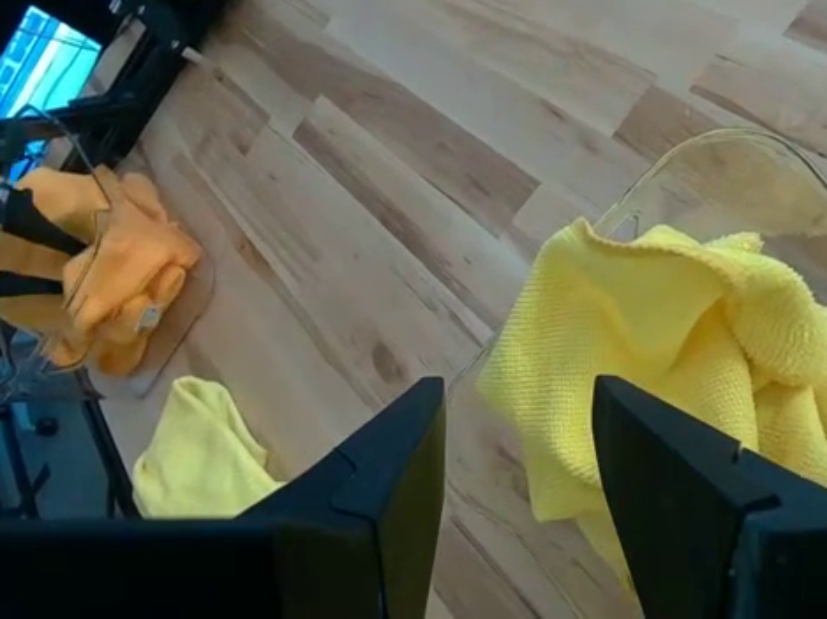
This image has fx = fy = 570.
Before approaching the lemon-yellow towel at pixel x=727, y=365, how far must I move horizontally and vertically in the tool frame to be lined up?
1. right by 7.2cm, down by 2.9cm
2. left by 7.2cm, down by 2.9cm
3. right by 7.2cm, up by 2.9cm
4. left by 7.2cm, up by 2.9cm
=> 1.
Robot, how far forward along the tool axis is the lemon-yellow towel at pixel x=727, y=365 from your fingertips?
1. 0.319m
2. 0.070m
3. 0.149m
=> 2.
